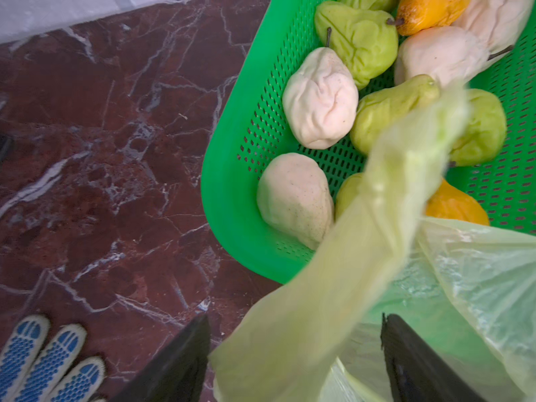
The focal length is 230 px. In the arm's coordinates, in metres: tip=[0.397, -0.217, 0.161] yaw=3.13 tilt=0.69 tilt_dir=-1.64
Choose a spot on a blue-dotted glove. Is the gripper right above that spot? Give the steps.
Blue-dotted glove: at (41, 359)
Where the gripper would land: (290, 282)
Gap right in the image ≈ -0.238 m
Gap up in the image ≈ -0.062 m
Image right, in the arm's axes = (cos(yaw), sin(yaw)) = (cos(3.13), sin(3.13)) = (-1.000, 0.012)
Image up, in the arm's axes = (-sin(yaw), cos(yaw)) = (-0.012, -1.000)
Move = gap right × image right + gap up × image up = -0.238 × (-1.000, 0.012) + (-0.062) × (-0.012, -1.000) = (0.239, 0.059) m
Target = tip + move = (0.397, -0.217) + (0.239, 0.059) = (0.636, -0.158) m
Distance to move = √(0.239² + 0.059²) = 0.246 m
Lined up (within 0.02 m)? 0.246 ≥ 0.02, so no
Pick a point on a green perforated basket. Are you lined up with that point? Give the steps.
Green perforated basket: at (232, 195)
Where the gripper would land: (290, 282)
Gap right in the image ≈ -0.045 m
Gap up in the image ≈ 0.069 m
Image right, in the arm's axes = (cos(yaw), sin(yaw)) = (cos(3.13), sin(3.13)) = (-1.000, 0.012)
Image up, in the arm's axes = (-sin(yaw), cos(yaw)) = (-0.012, -1.000)
Move = gap right × image right + gap up × image up = -0.045 × (-1.000, 0.012) + 0.069 × (-0.012, -1.000) = (0.044, -0.070) m
Target = tip + move = (0.397, -0.217) + (0.044, -0.070) = (0.441, -0.287) m
Distance to move = √(0.044² + (-0.070)²) = 0.083 m
Lined up (within 0.02 m)? 0.083 ≥ 0.02, so no
